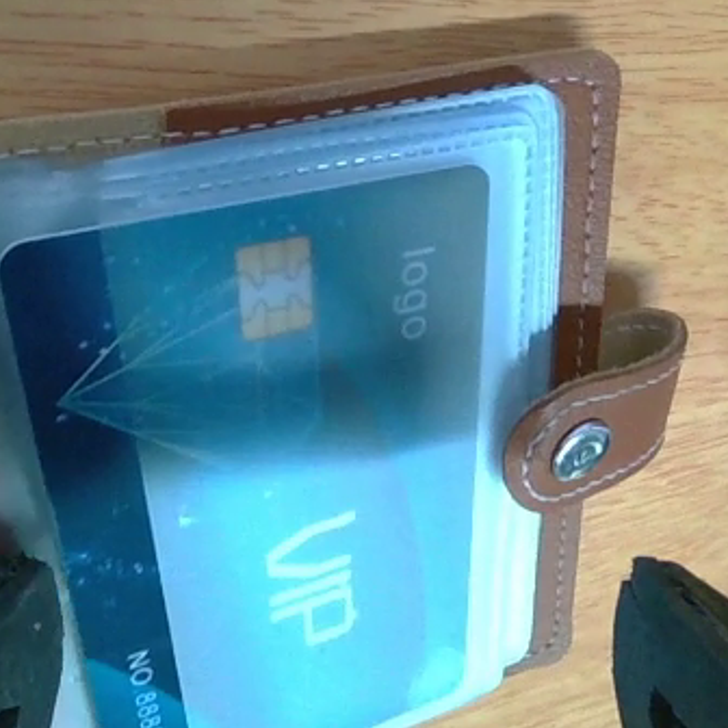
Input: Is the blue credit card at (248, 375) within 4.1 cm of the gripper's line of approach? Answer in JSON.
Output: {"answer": true}
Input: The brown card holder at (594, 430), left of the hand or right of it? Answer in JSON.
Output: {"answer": "right"}
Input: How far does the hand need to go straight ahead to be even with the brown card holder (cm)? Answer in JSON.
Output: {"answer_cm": 2.4}
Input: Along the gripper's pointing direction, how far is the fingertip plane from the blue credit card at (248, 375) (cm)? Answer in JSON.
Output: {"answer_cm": 1.0}
